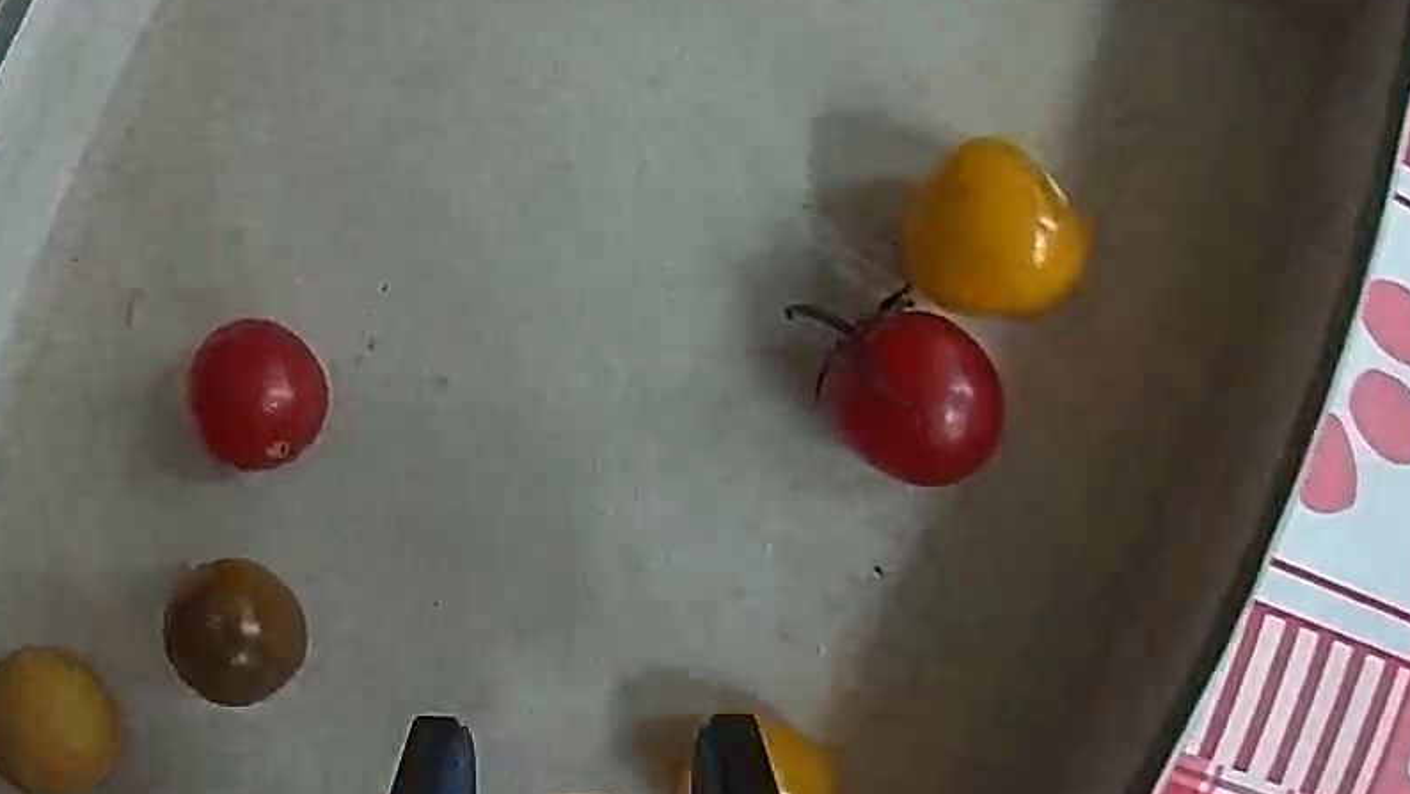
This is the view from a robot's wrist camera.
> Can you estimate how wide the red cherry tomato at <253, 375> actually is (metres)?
0.021 m
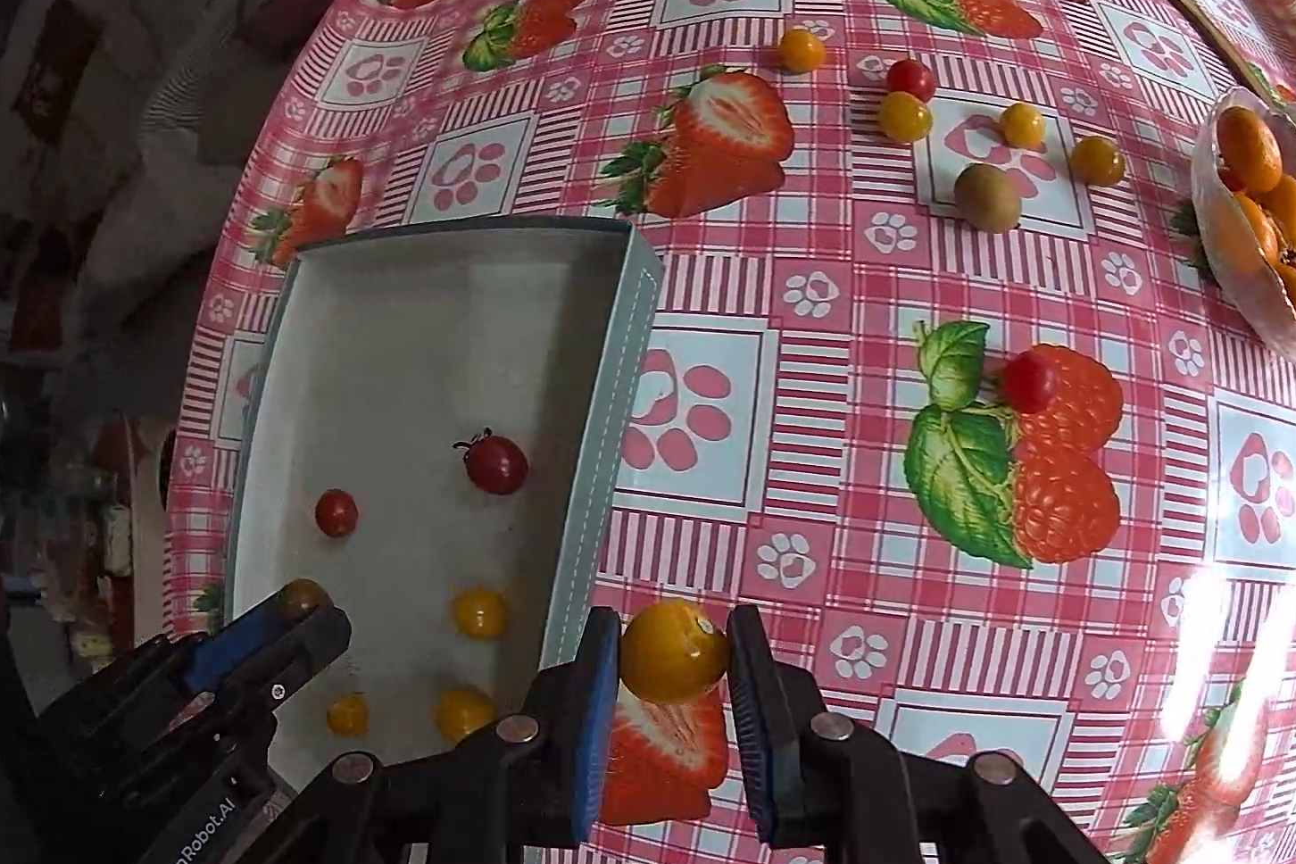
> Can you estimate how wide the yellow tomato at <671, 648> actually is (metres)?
0.023 m
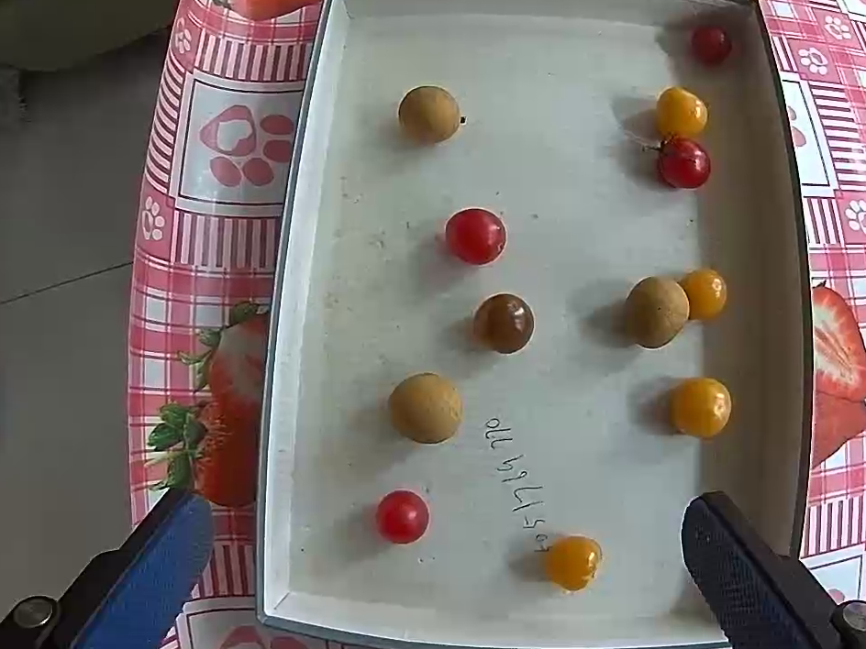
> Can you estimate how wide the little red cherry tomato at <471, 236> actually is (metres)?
0.024 m
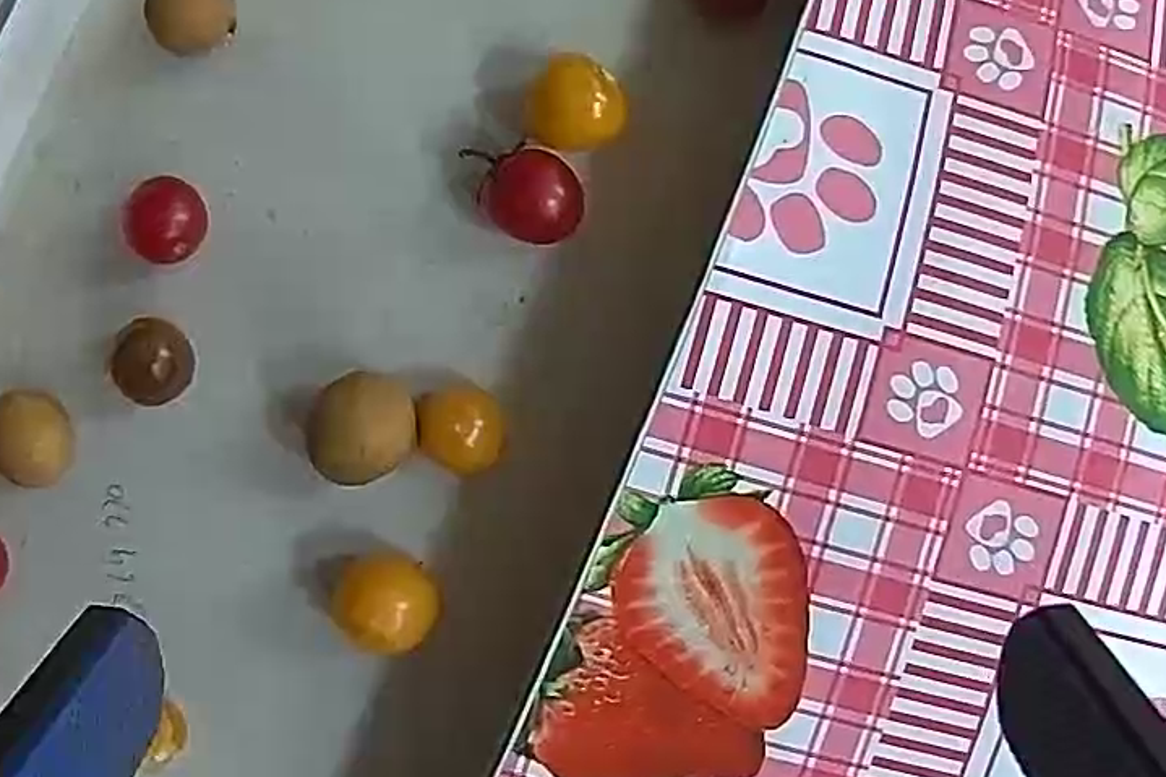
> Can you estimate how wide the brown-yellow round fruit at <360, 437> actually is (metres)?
0.026 m
